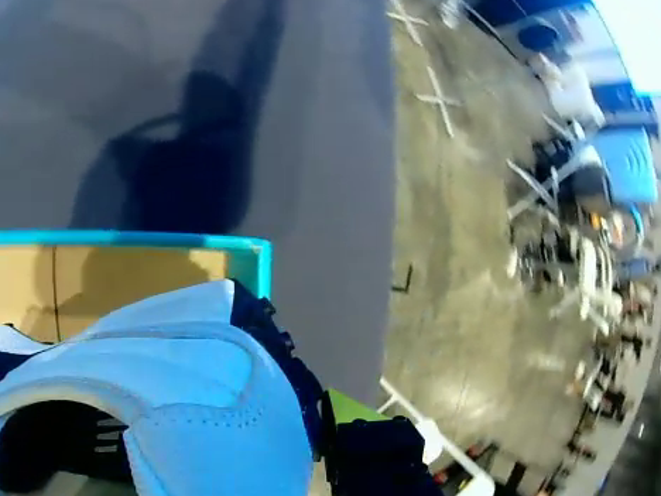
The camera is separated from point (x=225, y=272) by 0.323 m.
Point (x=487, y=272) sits 1.898 m from the camera.
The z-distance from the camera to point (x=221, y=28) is 0.312 m.
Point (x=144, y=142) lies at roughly 0.278 m from the camera.
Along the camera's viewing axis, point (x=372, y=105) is 0.426 m out.
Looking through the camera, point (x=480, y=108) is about 1.888 m away.
